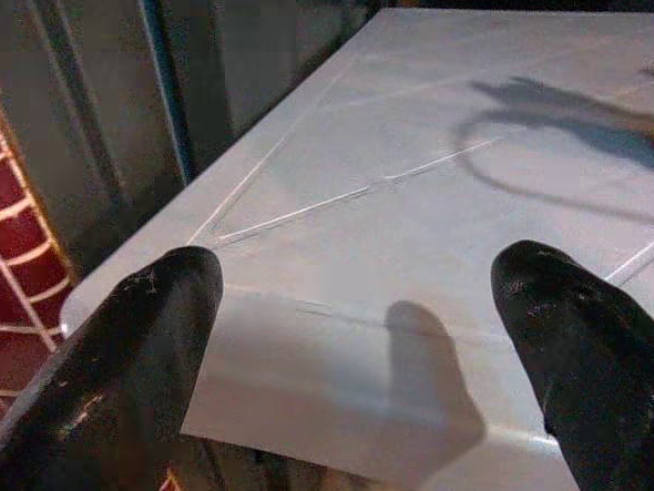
[request] Taking depth into account, what's the distance between the spot at (533, 68) and the spot at (280, 314) (centimetres)? Leave out the unit.
[reply] 37.7
[request] Which one's nearer, the spot at (292, 82) or the spot at (129, 451)?
[reply] spot at (129, 451)
[request] Roughly how far is the spot at (129, 451) from the spot at (230, 171) in the actual scene (centimetres)? Leave out the unit.
[reply] 19.2
[request] Report the point-to-point distance between the spot at (594, 329) and the spot at (600, 115). Answer in centimetres. Leave out the unit.
[reply] 30.0
[request] Who's closer to the camera, the spot at (230, 171) or the spot at (600, 115)?
[reply] spot at (230, 171)
[request] Checking: how far is the spot at (280, 314) from my camera right now (centimetres)? Leave out the unit.
[reply] 15.5
[request] Looking at this photo, what's the depth of the spot at (594, 329) (centimetres)? Leave out the unit.
[reply] 6.9
[request] How far back from the lens is the spot at (533, 68) (centimetres)? Leave out the unit.
[reply] 41.1
